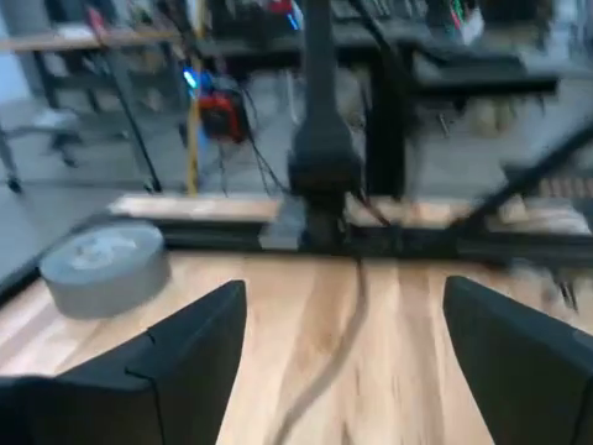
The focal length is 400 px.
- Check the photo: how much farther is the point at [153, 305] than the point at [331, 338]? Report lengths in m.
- The point at [153, 305] sits 0.068 m further back.
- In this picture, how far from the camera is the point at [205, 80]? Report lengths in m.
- Estimated at 0.919 m.
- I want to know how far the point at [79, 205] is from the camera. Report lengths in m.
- 2.585 m.
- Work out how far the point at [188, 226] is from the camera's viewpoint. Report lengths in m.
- It's roughly 0.598 m from the lens.
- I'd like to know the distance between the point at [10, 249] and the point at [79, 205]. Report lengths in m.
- Estimated: 0.523 m.
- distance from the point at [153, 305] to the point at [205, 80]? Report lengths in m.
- My estimate is 0.619 m.
